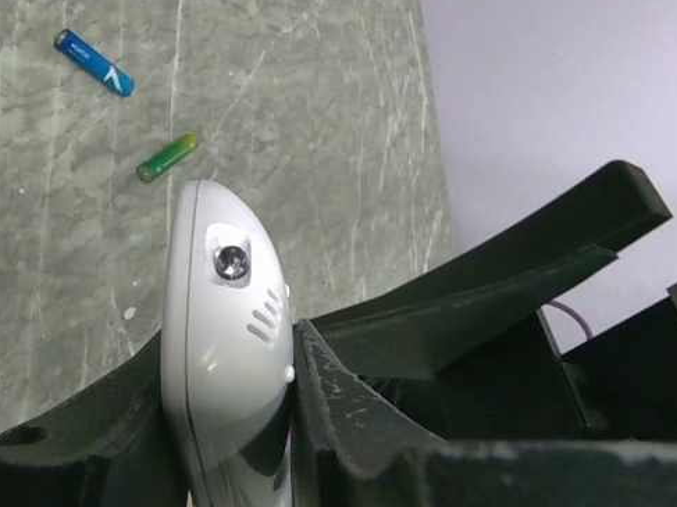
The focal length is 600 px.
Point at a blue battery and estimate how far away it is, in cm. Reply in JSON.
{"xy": [71, 45], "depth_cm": 27.5}
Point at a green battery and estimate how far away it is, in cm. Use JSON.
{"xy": [153, 168], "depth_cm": 31.3}
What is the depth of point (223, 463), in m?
0.101
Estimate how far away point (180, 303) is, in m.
0.092
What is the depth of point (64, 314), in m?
0.274
